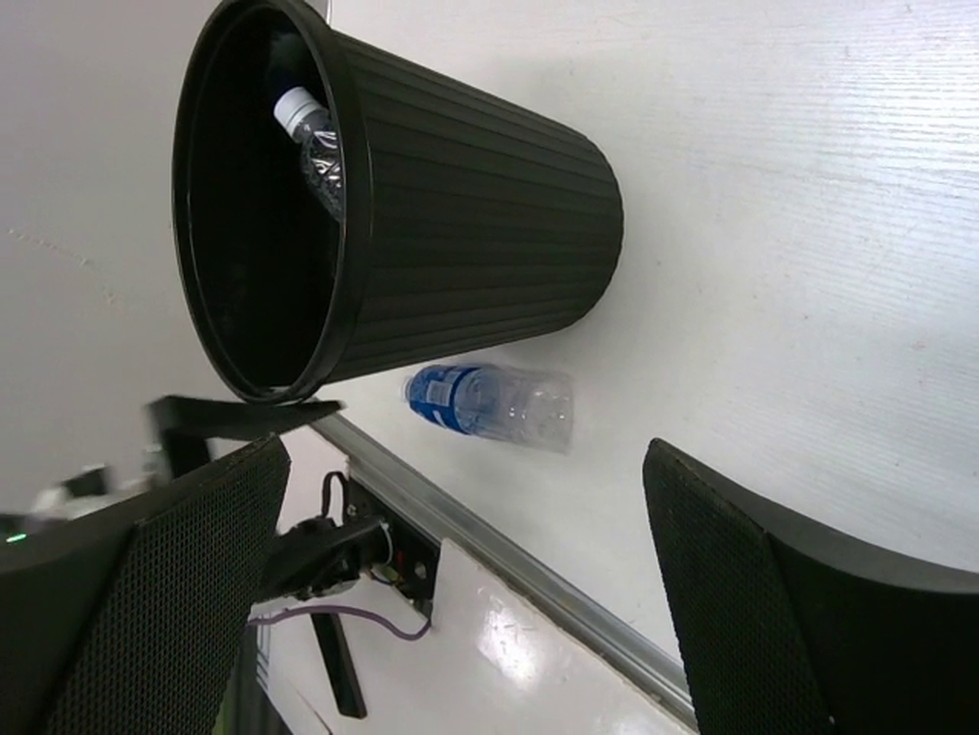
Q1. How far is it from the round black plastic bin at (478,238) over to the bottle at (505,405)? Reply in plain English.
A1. Estimated: 26.6cm.

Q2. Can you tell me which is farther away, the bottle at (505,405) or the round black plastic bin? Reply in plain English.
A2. The bottle, I'd say.

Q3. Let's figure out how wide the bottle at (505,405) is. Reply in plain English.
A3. Something like 7.2cm.

